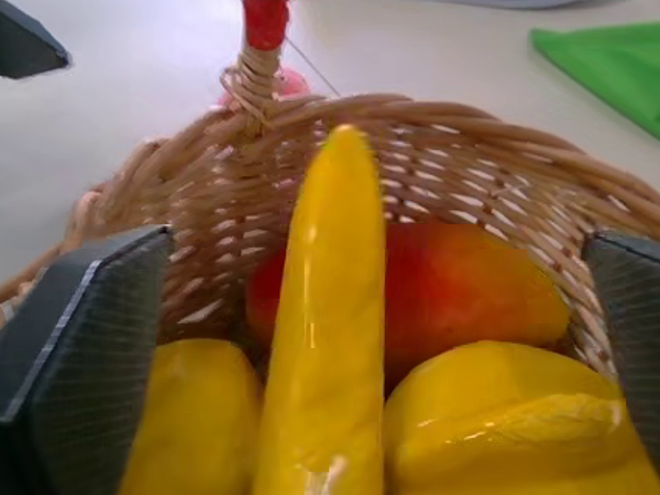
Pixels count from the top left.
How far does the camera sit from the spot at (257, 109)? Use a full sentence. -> By my estimate, the spot at (257, 109) is 19.5 centimetres from the camera.
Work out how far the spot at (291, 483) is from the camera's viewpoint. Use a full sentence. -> The spot at (291, 483) sits 14.4 centimetres from the camera.
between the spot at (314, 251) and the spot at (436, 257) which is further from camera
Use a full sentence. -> Of the two, the spot at (314, 251) and the spot at (436, 257), the farther is the spot at (436, 257).
